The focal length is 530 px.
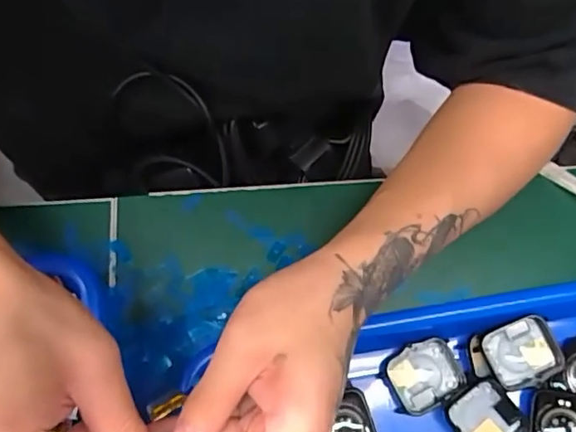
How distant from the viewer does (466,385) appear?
323 millimetres

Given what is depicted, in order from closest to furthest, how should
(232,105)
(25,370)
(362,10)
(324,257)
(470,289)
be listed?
(25,370) → (324,257) → (362,10) → (470,289) → (232,105)

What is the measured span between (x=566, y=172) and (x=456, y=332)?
14.3 cm

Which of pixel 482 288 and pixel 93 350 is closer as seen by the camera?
pixel 93 350

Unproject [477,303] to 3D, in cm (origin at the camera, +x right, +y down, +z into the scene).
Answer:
(12.2, 5.6, 34.3)

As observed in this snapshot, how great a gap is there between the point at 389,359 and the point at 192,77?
0.763 feet

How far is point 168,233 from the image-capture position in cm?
36.4

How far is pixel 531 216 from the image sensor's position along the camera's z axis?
0.37m

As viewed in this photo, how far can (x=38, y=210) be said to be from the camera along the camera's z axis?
0.36 meters

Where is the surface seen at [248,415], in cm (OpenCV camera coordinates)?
(-1.9, 9.4, 24.8)

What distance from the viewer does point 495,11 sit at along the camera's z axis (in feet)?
1.06

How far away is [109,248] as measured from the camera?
356mm

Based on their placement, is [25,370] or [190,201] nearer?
[25,370]

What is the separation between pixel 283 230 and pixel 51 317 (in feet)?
0.62

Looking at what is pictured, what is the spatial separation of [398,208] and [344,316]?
0.248 feet

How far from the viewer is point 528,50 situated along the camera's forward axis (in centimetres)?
31.9

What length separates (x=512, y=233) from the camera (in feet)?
1.21

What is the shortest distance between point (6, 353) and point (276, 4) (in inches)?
9.10

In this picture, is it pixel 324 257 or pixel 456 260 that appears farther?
pixel 456 260

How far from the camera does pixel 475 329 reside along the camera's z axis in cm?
33.6

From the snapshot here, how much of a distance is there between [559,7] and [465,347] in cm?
20.5

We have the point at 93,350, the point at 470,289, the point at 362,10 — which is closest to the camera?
the point at 93,350

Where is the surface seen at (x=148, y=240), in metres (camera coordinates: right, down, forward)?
(-0.095, 0.017, 0.361)
